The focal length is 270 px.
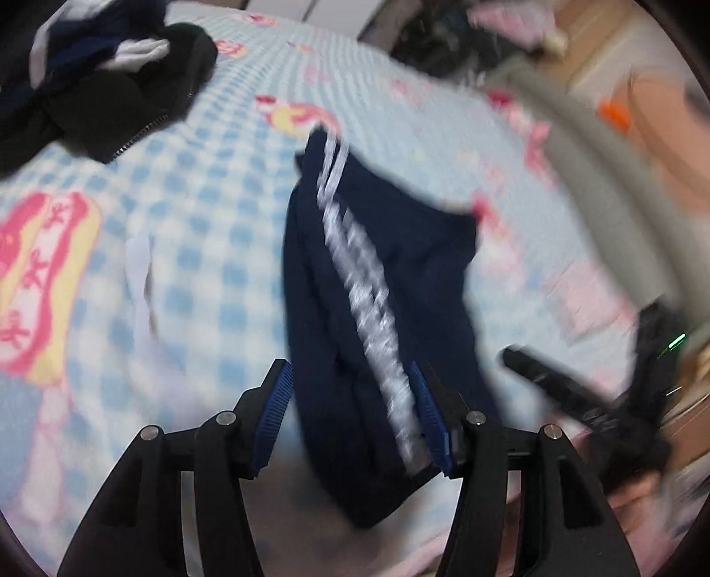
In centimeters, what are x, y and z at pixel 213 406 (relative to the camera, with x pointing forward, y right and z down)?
(10.1, -5.8, 4.8)

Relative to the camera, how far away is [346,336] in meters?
0.138

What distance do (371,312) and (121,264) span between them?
5.47 inches

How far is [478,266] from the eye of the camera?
0.931 ft

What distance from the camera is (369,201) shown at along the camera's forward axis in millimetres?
223

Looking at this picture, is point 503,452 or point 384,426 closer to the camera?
point 503,452

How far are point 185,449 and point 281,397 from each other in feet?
0.139

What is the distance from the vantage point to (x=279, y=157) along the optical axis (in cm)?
21.5

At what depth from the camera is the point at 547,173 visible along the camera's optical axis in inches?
25.91

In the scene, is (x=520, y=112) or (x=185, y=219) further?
(x=520, y=112)

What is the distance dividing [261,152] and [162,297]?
0.159 metres

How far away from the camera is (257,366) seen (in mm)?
121

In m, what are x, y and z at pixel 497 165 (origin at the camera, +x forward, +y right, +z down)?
(0.590, 0.397, -0.345)

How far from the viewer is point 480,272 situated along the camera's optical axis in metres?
0.277

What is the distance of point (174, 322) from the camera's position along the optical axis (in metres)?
0.111

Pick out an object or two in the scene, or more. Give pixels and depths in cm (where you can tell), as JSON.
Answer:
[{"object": "navy garment", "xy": [382, 284]}, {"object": "bed", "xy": [209, 200], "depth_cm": 15.7}]

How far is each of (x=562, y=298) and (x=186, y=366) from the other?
0.517 meters

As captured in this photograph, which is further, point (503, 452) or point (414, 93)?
point (414, 93)
